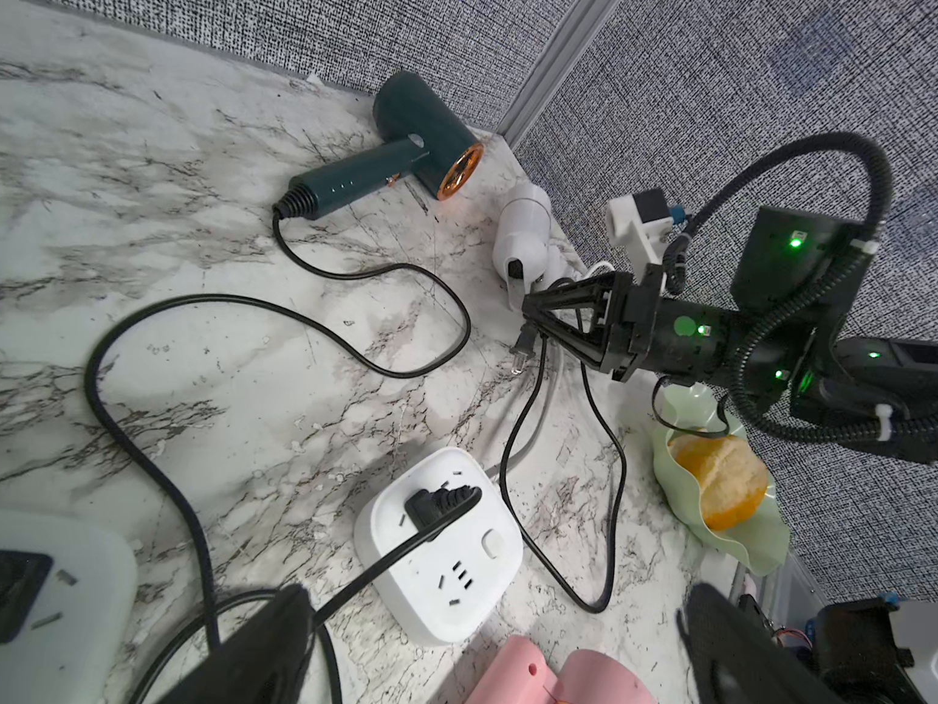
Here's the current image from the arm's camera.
Stretching a string straight from the camera to each, which of the copper-ringed teal blow dryer at (431, 148) or the black plug at (427, 505) needs less string? The black plug
Which statement about distance from the camera is false: the black plug at (427, 505) is nearer or the copper-ringed teal blow dryer at (431, 148) is nearer? The copper-ringed teal blow dryer is nearer
To crop the copper-ringed teal blow dryer at (431, 148) out of the photo while keeping the black plug at (427, 505), which edge should you trim from: top or bottom? Top
